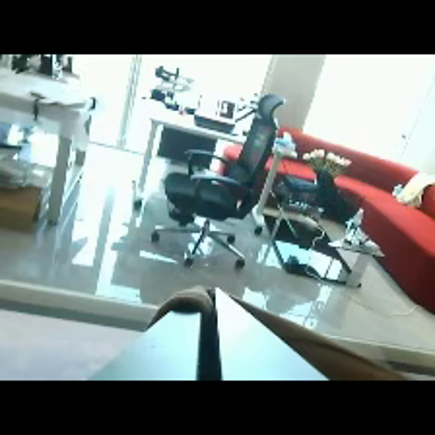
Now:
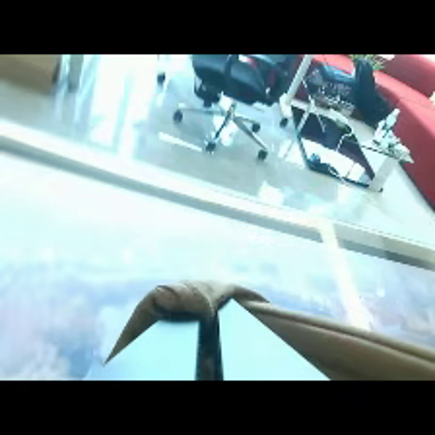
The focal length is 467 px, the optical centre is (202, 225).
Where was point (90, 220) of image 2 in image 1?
[70, 359]
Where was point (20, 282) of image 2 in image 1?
out of view
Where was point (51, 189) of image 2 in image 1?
[31, 332]
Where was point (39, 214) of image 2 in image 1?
[20, 360]
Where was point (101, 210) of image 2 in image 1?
[81, 348]
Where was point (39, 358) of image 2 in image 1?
out of view
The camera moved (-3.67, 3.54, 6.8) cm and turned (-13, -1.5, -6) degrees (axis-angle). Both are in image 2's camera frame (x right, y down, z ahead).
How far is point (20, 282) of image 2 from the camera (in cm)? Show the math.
In image 1: out of view, so can't triangulate
Estimated depth ≈ 75.3 cm
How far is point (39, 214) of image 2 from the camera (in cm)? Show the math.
In image 1: (20, 360)
Lens distortion: small
Without the rotation = (20, 360) rotated by (13, 1.5, 6) degrees = (33, 232)
Shift in y = 232 - 214 = 18 px
Pixels from centre = 232 - 225 = 7 px
Depth = (focal length · move down - pixels from centre · move ahead) / shift = (467 · 3.54 - 7 · 6.8) / 18 = (1653.18 - 47.6) / 18 = 1605.58 / 18 = 89.2 cm
